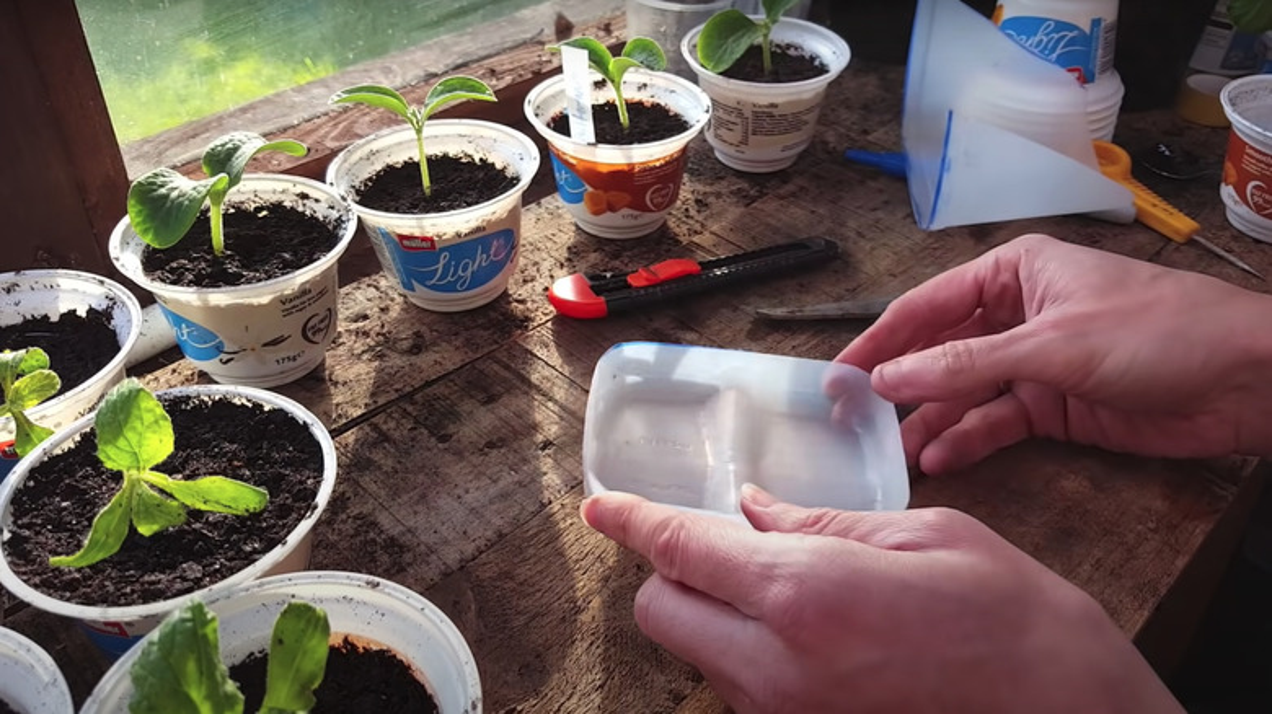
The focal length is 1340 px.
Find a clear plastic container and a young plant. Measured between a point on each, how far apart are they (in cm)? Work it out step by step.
Clear plastic container: pixel (741, 431), depth ≈ 49.2 cm
Young plant: pixel (147, 486), depth ≈ 44.2 cm
Gap in the image plane ≈ 20.0 cm
Depth gap = 49.2 − 44.2 = 5.0 cm
Total distance = √(gap in the image plane² + depth gap²) = √(20.0² + 5.0²) = 20.6 cm
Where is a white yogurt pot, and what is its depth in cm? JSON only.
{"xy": [260, 308], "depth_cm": 52.1}
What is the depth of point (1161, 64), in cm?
72.3
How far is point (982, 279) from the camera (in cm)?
51.5
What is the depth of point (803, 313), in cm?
57.3
